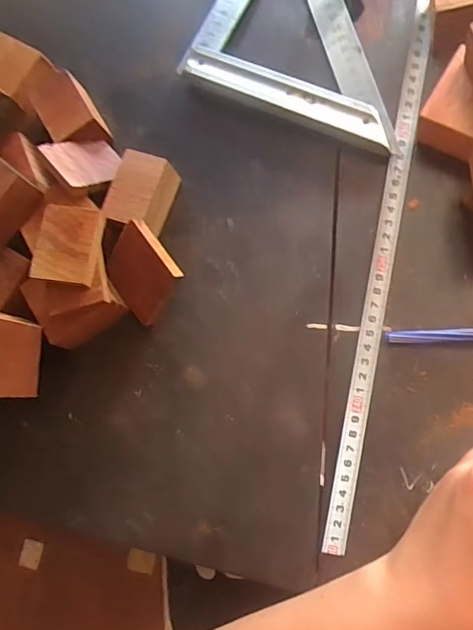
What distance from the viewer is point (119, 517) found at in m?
0.346

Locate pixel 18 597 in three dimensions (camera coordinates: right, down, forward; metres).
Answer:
(-0.566, 0.741, 1.251)

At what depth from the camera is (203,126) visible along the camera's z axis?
0.410 m

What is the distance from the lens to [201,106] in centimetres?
41.2

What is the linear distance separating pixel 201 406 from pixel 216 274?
99 millimetres

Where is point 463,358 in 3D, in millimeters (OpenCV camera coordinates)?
(151, 29, 306)

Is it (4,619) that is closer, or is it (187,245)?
(187,245)

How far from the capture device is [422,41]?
36.9cm

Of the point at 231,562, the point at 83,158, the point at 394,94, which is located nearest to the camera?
the point at 231,562

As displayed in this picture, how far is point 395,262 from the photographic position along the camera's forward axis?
0.336 metres

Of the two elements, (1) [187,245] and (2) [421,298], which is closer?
(2) [421,298]

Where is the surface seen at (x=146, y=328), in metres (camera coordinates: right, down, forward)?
(-0.066, 0.012, 0.374)

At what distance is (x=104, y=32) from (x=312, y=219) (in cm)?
25.0

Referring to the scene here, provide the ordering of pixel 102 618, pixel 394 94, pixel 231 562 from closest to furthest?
1. pixel 231 562
2. pixel 394 94
3. pixel 102 618

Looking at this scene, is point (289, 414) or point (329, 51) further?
point (329, 51)

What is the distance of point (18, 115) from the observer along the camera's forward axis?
41.7 centimetres

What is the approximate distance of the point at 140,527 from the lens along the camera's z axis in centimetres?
34.3

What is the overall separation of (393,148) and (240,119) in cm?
12.1

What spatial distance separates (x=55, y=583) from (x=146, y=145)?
122.7 centimetres

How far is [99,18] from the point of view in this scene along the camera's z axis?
0.462m

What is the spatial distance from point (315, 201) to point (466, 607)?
277mm

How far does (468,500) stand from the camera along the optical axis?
0.215 m

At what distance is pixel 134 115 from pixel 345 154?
17.8 cm
